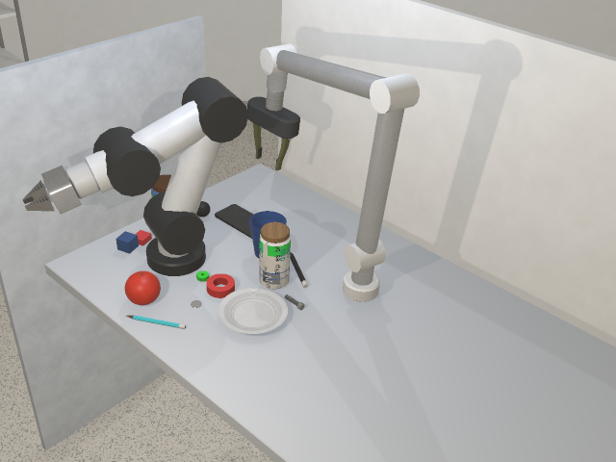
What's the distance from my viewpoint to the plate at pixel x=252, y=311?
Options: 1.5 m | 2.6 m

1.5 m

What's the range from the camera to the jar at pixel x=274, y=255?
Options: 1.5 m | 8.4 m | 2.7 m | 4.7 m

1.5 m

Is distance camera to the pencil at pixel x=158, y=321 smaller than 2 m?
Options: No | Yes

Yes

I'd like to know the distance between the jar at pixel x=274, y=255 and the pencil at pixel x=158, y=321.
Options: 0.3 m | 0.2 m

0.3 m

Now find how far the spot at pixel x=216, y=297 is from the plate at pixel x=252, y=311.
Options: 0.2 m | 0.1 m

0.1 m

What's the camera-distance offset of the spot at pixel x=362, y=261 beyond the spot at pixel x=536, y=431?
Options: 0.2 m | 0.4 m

0.2 m

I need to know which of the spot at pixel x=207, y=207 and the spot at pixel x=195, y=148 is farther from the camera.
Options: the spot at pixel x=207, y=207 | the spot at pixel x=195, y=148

the spot at pixel x=207, y=207

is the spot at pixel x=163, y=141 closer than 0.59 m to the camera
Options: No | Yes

No

